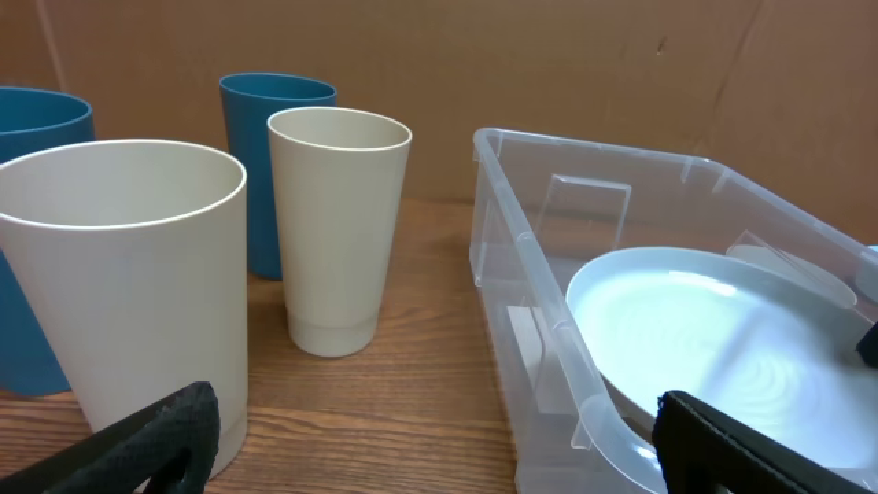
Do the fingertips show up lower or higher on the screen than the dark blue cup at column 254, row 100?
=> lower
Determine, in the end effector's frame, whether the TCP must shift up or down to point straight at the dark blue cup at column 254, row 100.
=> up
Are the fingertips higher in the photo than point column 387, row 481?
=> yes
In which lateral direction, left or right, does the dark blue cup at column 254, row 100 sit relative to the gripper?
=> left
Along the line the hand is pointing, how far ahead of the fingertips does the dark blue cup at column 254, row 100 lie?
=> approximately 0.257 m
